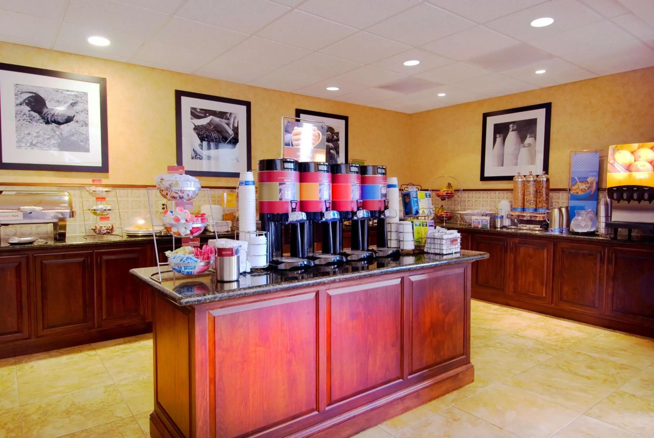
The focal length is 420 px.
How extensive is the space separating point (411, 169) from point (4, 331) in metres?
5.76

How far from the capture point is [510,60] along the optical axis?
4262mm

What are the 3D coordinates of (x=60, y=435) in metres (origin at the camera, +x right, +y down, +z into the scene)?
(-1.48, 1.20, 2.35)

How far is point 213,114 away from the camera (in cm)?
495

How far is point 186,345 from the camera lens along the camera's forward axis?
73.7 inches

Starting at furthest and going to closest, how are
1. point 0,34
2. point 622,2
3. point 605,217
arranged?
1. point 605,217
2. point 0,34
3. point 622,2

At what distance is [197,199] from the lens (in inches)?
192

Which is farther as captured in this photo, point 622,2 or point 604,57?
point 604,57

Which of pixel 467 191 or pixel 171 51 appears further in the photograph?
pixel 467 191

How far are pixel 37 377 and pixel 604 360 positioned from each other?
4413 mm

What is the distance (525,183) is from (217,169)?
379cm

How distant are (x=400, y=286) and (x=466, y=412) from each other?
895 mm

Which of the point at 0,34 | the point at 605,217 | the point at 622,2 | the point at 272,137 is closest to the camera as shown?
the point at 622,2

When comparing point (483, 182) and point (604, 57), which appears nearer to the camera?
point (604, 57)

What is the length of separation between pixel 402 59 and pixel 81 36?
117 inches

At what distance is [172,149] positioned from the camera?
4730 millimetres

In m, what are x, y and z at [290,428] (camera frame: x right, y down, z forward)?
(-0.18, 1.05, 2.11)

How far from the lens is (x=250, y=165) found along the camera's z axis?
5270 millimetres

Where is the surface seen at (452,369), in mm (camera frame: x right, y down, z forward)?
(862, 1029, 2898)

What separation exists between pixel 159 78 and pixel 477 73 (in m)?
3.50

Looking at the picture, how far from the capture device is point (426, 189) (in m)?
6.88

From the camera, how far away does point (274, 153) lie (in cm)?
552

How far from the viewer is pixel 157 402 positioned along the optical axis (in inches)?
89.2
